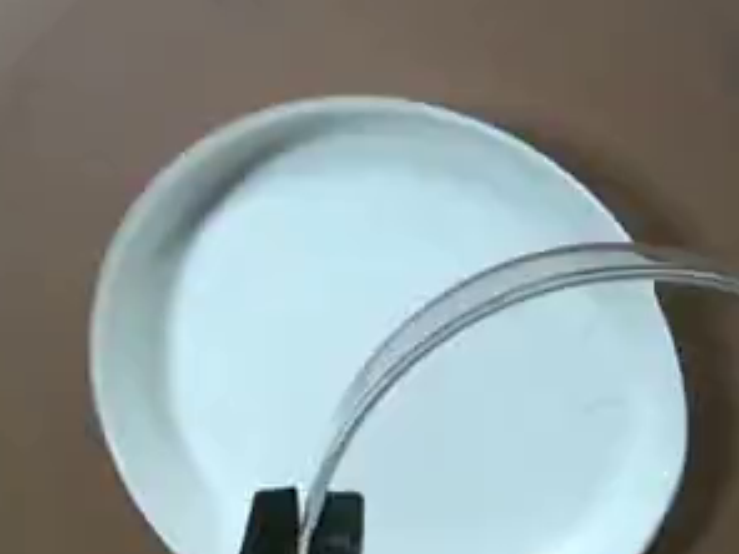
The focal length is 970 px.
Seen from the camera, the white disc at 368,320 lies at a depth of 31.0 cm.
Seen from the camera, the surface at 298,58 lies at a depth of 29.2 cm.
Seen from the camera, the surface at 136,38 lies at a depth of 30.3 cm.
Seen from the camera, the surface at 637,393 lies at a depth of 29.0 cm.
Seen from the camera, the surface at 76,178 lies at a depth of 32.3 cm.
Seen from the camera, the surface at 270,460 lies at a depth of 33.5 cm.
